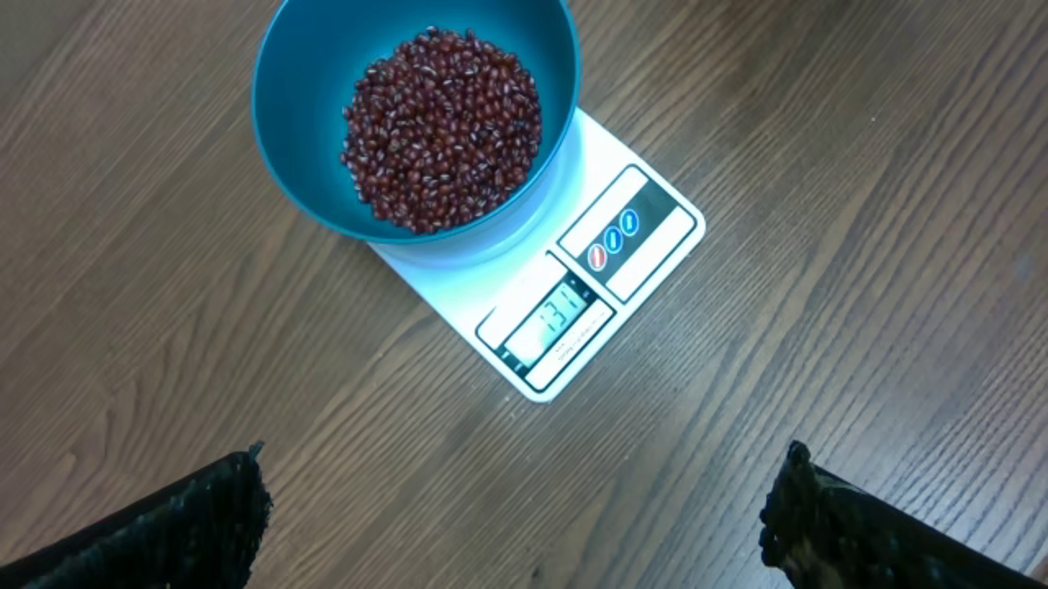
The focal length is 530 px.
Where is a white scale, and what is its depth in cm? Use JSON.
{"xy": [536, 280], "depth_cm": 32.2}
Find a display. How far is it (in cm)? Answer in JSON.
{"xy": [562, 308], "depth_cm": 32.0}
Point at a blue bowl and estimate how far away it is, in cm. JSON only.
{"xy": [329, 35], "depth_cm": 30.1}
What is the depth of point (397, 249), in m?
0.319
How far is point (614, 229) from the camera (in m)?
0.321
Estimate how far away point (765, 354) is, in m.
0.317
